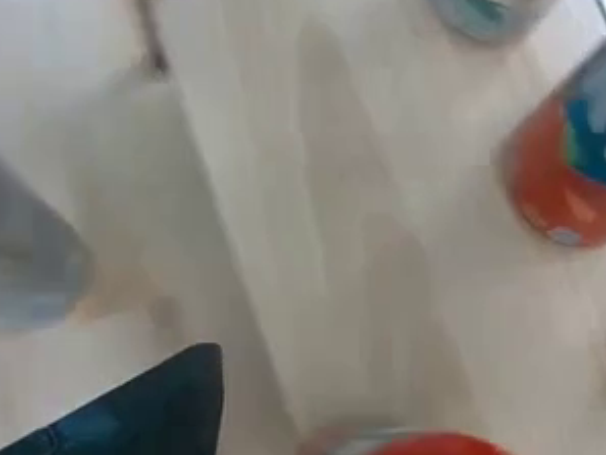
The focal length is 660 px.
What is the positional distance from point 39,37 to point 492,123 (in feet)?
0.686

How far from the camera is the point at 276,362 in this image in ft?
0.830

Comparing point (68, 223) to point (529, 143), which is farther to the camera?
point (68, 223)

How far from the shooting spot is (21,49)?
32.2 cm

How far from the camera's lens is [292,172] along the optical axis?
270mm

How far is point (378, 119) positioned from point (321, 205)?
0.147ft

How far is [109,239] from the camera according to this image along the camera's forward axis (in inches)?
11.96

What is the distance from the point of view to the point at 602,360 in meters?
0.261

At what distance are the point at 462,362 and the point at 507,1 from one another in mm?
144

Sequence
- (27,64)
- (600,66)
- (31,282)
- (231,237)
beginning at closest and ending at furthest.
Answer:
(600,66)
(31,282)
(231,237)
(27,64)

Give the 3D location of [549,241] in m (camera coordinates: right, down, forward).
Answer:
(0.105, 0.006, 0.271)

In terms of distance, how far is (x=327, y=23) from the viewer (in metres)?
0.287

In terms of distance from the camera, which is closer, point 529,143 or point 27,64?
point 529,143

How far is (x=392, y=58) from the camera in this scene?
28.6 centimetres

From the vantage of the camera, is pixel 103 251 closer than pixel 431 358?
No

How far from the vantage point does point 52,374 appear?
0.289 metres

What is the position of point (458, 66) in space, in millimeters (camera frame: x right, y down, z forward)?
(68, -70, 287)

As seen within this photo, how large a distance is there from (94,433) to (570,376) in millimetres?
230

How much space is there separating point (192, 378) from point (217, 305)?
210 millimetres

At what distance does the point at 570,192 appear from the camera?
0.742 feet

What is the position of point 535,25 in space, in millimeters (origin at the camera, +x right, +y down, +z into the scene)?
(102, -88, 284)

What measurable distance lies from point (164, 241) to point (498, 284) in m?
0.148

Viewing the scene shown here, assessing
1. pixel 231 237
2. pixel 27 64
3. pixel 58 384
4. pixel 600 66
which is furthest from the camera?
pixel 27 64
